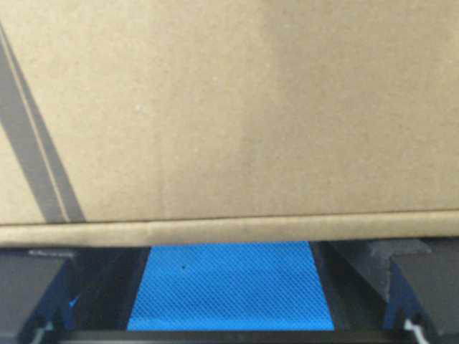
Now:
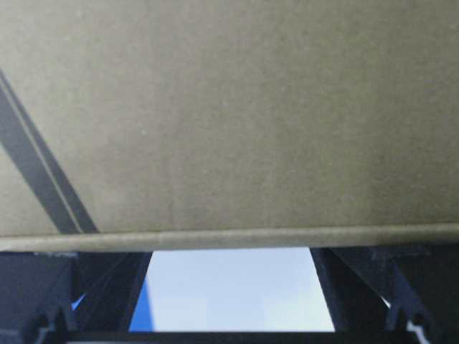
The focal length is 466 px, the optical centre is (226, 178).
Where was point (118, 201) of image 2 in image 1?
moved
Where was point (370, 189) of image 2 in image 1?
moved
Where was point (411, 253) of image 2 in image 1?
on the gripper
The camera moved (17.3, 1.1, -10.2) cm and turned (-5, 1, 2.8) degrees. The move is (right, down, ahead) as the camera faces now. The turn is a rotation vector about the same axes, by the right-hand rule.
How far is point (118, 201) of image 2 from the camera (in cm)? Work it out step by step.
Match in image 1: it moved, so can't triangulate
Depth by eye ≈ 9.3 cm
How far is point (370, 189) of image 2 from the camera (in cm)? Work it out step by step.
Match in image 1: it moved, so can't triangulate
Depth by eye ≈ 9.1 cm
